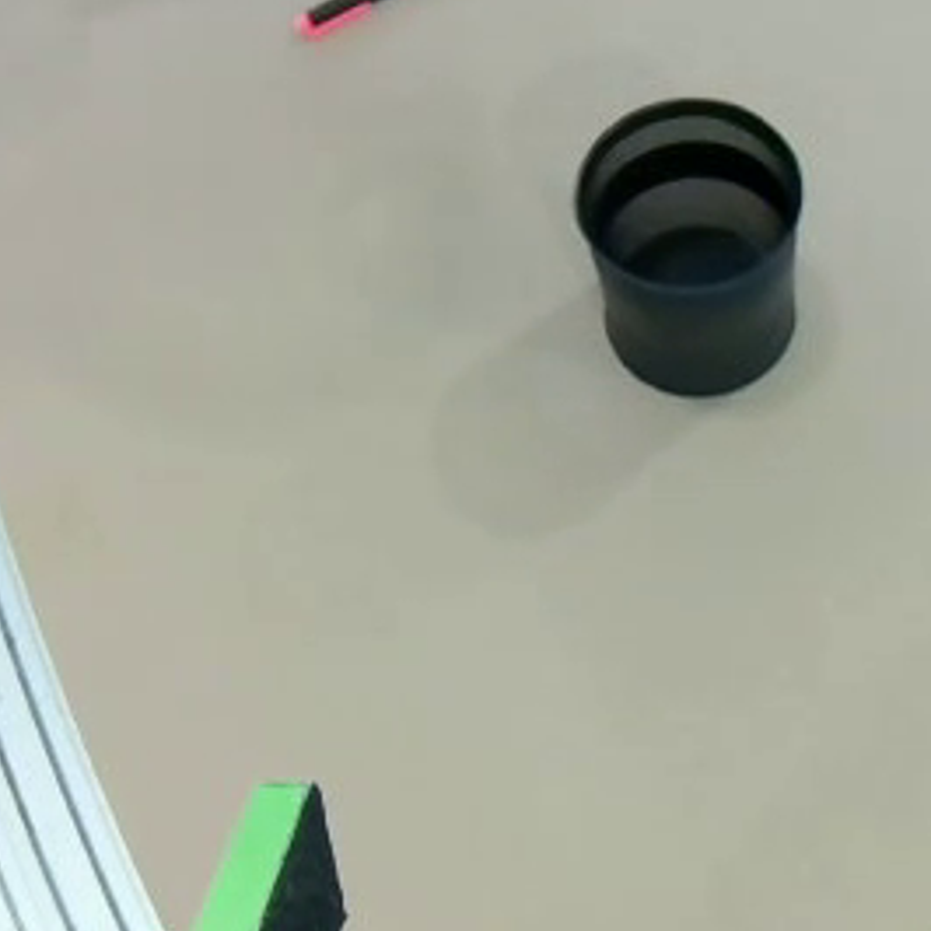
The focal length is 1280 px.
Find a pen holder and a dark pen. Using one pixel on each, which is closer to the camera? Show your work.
Pen holder: pixel (687, 201), depth ≈ 50.4 cm
Dark pen: pixel (344, 8), depth ≈ 61.4 cm
Comparison: 50.4 < 61.4
Closer: pen holder
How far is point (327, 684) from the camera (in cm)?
49.9
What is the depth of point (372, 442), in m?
0.535
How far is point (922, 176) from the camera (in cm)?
56.0
